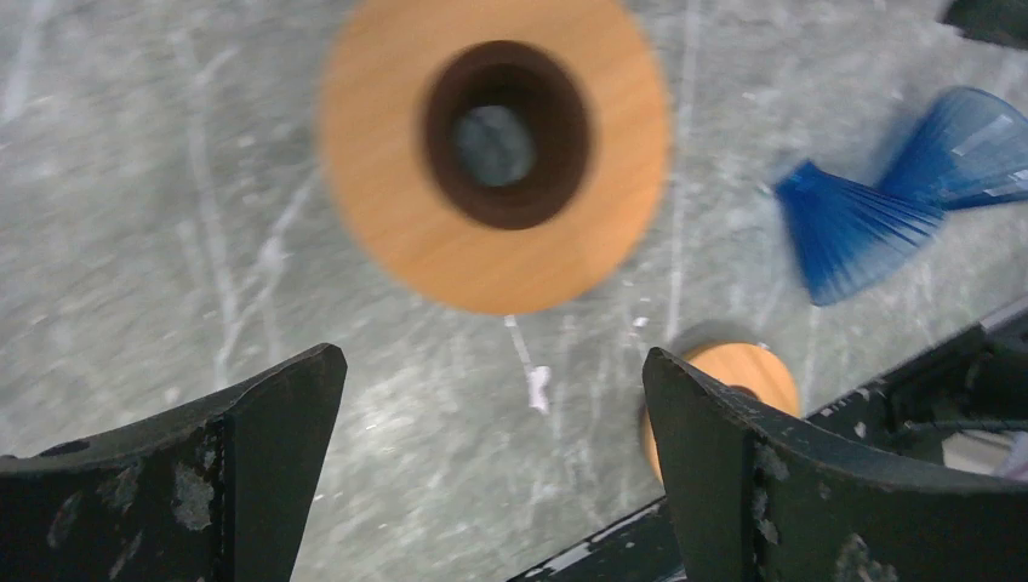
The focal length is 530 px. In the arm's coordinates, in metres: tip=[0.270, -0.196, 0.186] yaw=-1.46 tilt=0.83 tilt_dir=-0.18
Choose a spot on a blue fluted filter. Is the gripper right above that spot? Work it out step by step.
Blue fluted filter: at (858, 229)
Going straight down, the gripper lands at: (416, 295)
Offset right in the image ≈ 0.281 m
Offset up in the image ≈ 0.042 m
Image right, in the arm's axes = (cos(yaw), sin(yaw)) = (cos(-1.46), sin(-1.46)) = (0.111, -0.994)
Image up, in the arm's axes = (-sin(yaw), cos(yaw)) = (0.994, 0.111)
Move = offset right × image right + offset up × image up = 0.281 × (0.111, -0.994) + 0.042 × (0.994, 0.111) = (0.073, -0.275) m
Target = tip + move = (0.270, -0.196) + (0.073, -0.275) = (0.343, -0.471) m
Length of the move = √(0.073² + (-0.275)²) = 0.285 m
Lined up (within 0.02 m)? 0.285 ≥ 0.02, so no
